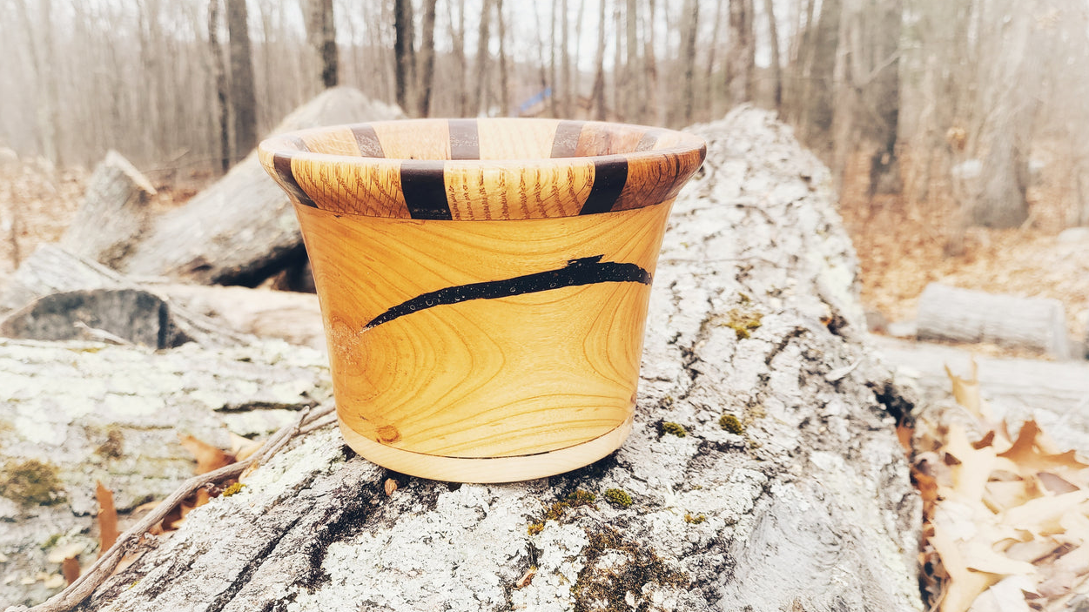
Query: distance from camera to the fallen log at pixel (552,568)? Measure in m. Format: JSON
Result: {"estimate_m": 0.290}
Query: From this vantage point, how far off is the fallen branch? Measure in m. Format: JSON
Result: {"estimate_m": 0.306}
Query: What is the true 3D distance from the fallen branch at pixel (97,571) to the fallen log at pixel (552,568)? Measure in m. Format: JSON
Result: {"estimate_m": 0.172}
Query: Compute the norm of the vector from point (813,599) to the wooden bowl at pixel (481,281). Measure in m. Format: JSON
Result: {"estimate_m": 0.176}
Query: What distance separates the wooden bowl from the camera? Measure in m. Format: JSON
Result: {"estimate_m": 0.284}
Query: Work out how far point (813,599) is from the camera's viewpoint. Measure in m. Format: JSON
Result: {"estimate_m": 0.312}
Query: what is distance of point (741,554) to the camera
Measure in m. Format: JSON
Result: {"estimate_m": 0.313}
